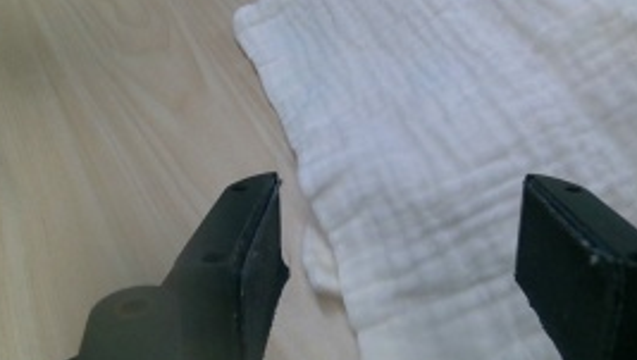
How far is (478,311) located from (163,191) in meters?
0.14

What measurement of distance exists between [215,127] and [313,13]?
8.2 centimetres

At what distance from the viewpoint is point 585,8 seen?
0.19m

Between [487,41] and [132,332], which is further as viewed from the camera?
[487,41]

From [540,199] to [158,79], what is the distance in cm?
23.3

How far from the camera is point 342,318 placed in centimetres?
17.8

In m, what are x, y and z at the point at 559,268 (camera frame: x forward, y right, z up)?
(0.081, 0.039, -0.014)

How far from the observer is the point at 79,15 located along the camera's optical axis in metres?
0.34

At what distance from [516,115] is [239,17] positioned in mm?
164

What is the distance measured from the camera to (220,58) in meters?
0.28

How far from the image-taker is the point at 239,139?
0.24m

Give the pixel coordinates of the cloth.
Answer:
(518, 168)

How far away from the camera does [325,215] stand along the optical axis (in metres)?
0.20

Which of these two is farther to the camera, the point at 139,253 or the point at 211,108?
the point at 211,108

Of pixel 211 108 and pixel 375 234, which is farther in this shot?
pixel 211 108

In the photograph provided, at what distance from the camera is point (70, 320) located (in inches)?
8.01

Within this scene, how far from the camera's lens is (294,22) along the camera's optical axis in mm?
274

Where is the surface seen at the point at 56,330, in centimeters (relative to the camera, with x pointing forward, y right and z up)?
(20.2, -9.9, -5.7)
